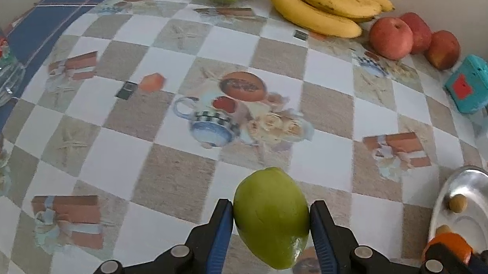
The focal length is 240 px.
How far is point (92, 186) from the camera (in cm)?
18.2
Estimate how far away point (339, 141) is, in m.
0.253
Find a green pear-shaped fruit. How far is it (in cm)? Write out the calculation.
Position in the image: (269, 205)
Edge pixels: (243, 240), (304, 196)
Apparent size = sqrt((304 - 243)^2 + (240 - 196)^2) = 75 px
True size ≈ 3.7 cm
Distance from the camera = focal length * true size / apparent size = 240 * 3.7 / 75 = 11.8 cm
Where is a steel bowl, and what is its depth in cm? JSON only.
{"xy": [467, 181], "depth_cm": 23.9}
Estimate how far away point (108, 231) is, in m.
0.168
